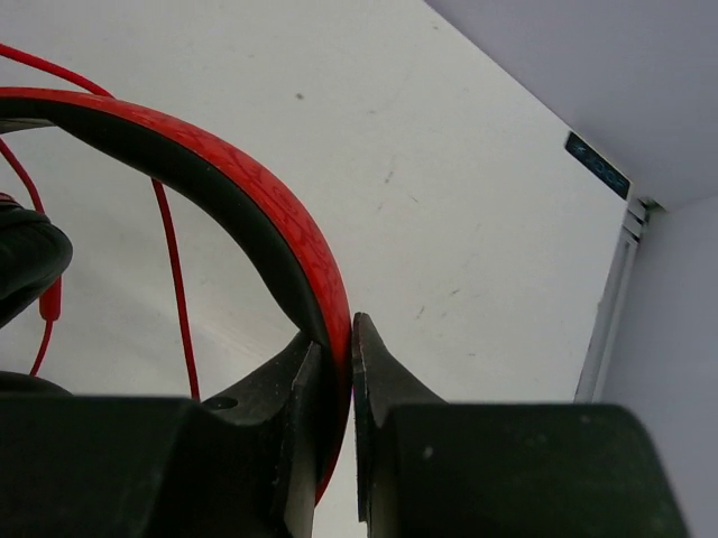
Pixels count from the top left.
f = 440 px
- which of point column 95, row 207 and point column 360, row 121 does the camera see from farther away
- point column 360, row 121
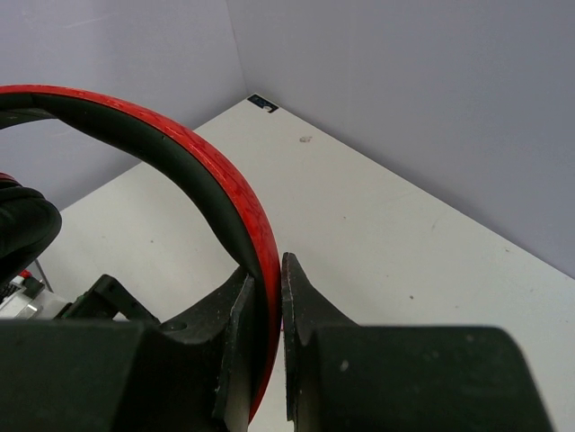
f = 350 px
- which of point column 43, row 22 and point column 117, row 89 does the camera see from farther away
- point column 117, row 89
